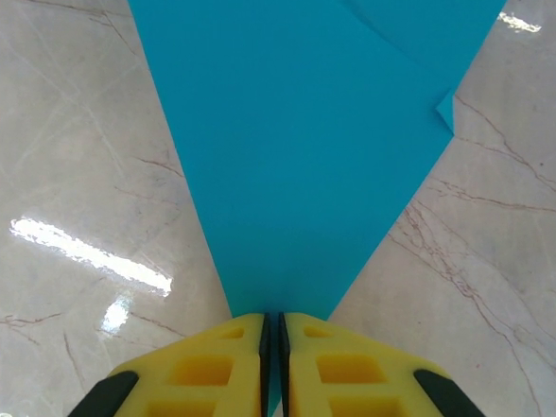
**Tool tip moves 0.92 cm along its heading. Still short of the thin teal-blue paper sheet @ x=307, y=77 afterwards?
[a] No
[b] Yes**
b

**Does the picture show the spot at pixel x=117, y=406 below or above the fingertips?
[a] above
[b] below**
b

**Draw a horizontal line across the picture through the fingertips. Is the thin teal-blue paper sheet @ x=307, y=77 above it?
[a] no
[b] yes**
b

